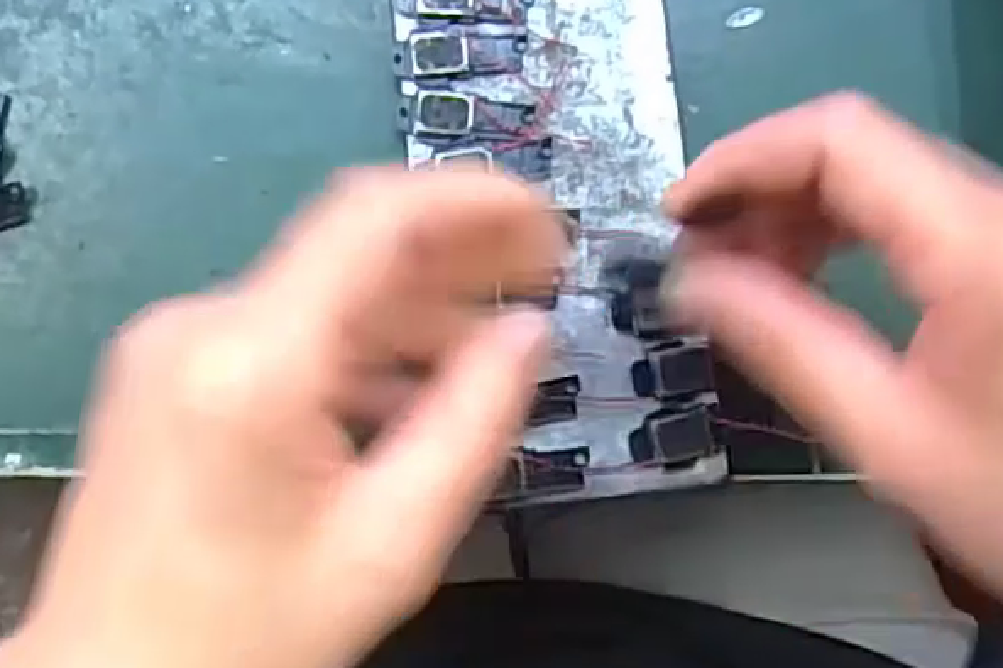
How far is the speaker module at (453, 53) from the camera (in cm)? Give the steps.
Opposite edges: (394, 56), (526, 50)
Physical span: about 3.9 cm
Span in pixels = sqrt((526 - 394)^2 + (56 - 50)^2) = 132 px
Focal length: about 1030 px
Distance = focal length * physical span / span in pixels = 1030 * 3.9 / 132 = 30.4 cm
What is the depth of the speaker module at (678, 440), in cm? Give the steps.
Opposite edges: (627, 445), (716, 434)
Physical span: about 2.5 cm
Span in pixels = sqrt((716 - 627)^2 + (445 - 434)^2) = 90 px
Distance = focal length * physical span / span in pixels = 1030 * 2.5 / 90 = 28.6 cm
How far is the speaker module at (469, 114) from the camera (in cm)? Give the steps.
Opposite edges: (398, 115), (539, 115)
Physical span: about 4.1 cm
Span in pixels = 539 - 398 = 141 px
Distance = focal length * physical span / span in pixels = 1030 * 4.1 / 141 = 30.0 cm
